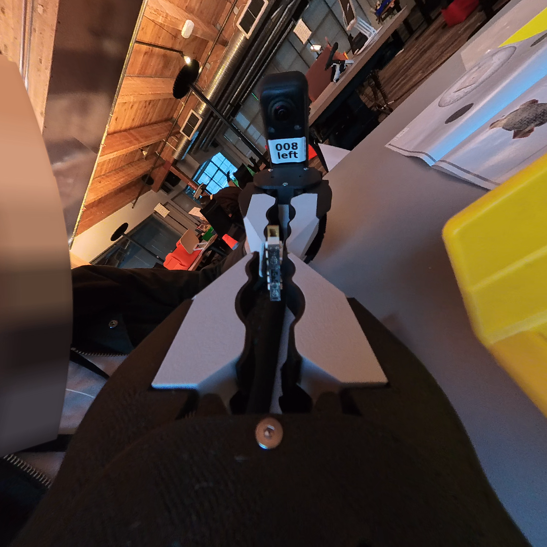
1. I'd like to know how much farther pixel [437, 221] is than pixel [514, 508] from where the camera is.
about 12.6 cm
2. What depth would a depth sensor at the camera report for pixel [449, 381]?
about 13.6 cm
3. is the camera less than 41 cm away from pixel [373, 305]
Yes or no?
yes
4. Depth reading at pixel [153, 298]?
about 40.0 cm
